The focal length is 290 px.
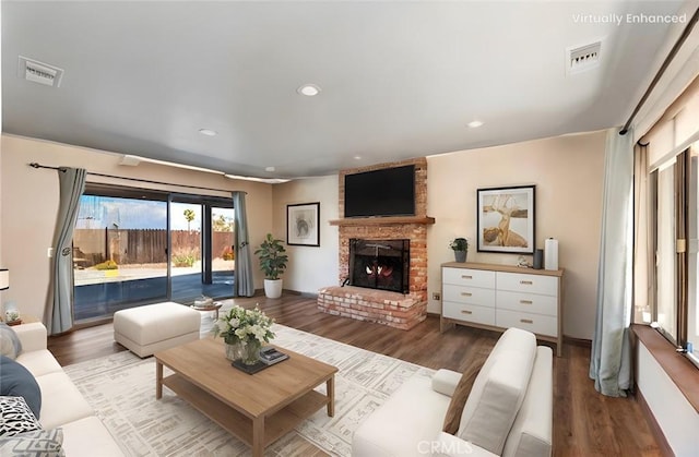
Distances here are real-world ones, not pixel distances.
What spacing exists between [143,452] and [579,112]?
4.22 metres

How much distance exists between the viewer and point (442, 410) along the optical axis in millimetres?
1625

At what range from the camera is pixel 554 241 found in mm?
3408

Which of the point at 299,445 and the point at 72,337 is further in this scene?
the point at 72,337

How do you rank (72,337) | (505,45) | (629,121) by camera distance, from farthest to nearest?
(72,337) > (629,121) > (505,45)

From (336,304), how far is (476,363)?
3360 millimetres

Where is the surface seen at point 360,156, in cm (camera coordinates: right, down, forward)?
(17, -107, 435)

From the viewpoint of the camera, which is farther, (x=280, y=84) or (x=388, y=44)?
(x=280, y=84)

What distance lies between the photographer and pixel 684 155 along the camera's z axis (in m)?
2.12

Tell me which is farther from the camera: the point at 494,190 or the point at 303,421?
the point at 494,190

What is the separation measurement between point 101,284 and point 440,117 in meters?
5.32

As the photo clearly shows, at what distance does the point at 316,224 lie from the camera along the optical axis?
19.7 ft

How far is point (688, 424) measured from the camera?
5.25 feet

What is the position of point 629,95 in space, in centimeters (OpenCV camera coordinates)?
(214, -102, 225)

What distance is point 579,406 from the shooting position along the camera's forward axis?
2.37 metres

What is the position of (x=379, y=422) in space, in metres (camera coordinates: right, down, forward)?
(0.15, 1.00, 1.51)

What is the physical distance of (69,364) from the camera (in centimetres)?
297

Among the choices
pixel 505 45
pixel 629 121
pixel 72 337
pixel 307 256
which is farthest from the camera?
pixel 307 256

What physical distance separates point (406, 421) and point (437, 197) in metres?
3.53

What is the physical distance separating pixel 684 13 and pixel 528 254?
2.82 meters

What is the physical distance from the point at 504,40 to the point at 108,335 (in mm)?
5146

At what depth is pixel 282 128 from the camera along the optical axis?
3111mm

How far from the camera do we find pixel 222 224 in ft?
19.8
